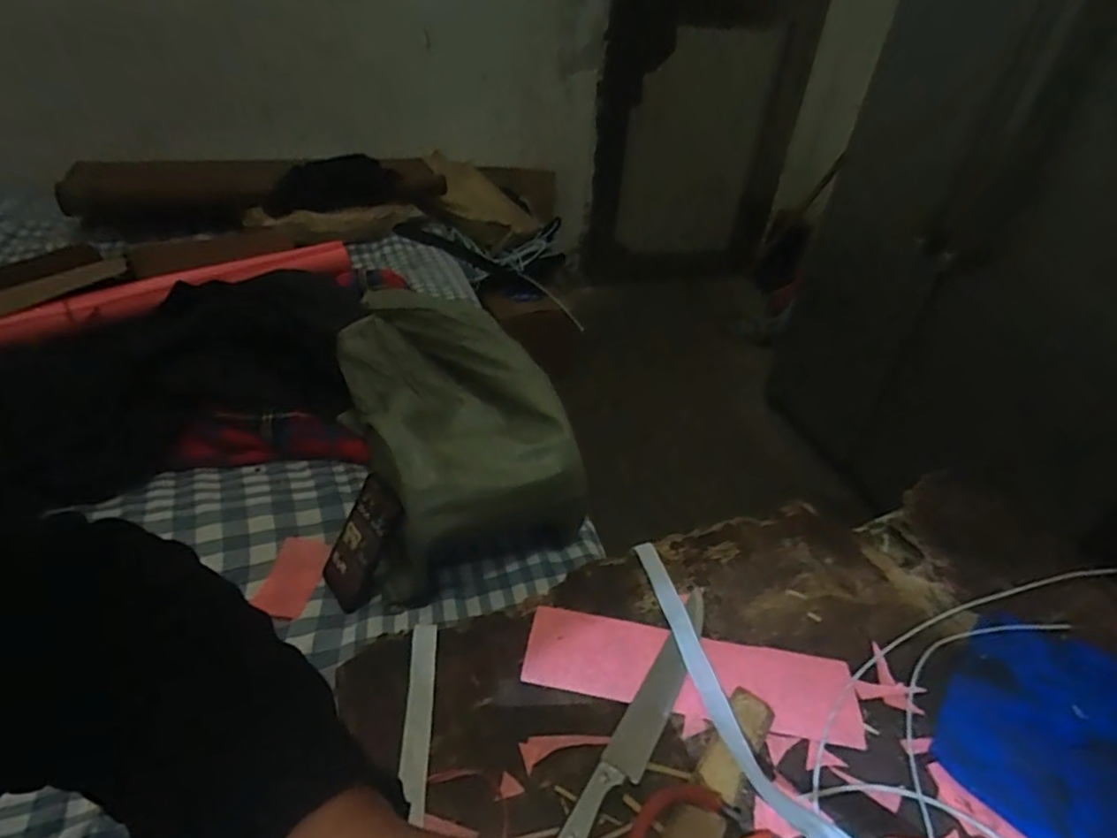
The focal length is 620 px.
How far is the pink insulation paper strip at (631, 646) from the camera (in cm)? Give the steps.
Opposite edges: (525, 648), (861, 711)
True size ≈ 28.1 cm
Size in pixels = √((861 - 525)² + (711 - 648)²) = 342 px
Depth = focal length · true size / size in pixels = 620 · 28.1 / 342 = 50.9 cm
